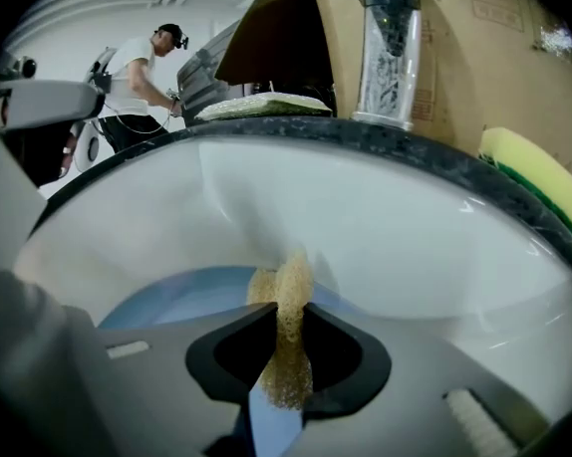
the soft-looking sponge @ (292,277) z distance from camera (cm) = 10.1
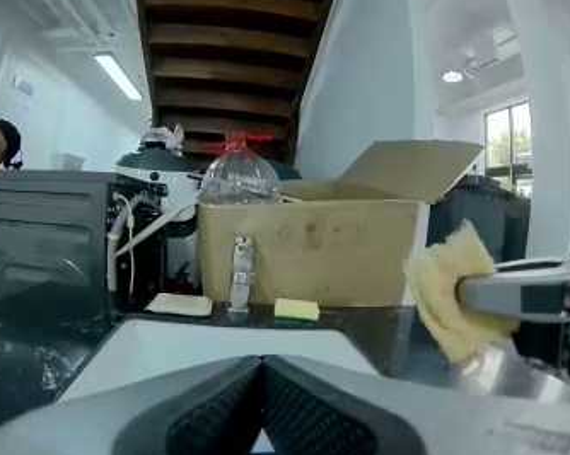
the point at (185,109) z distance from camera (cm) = 203.6
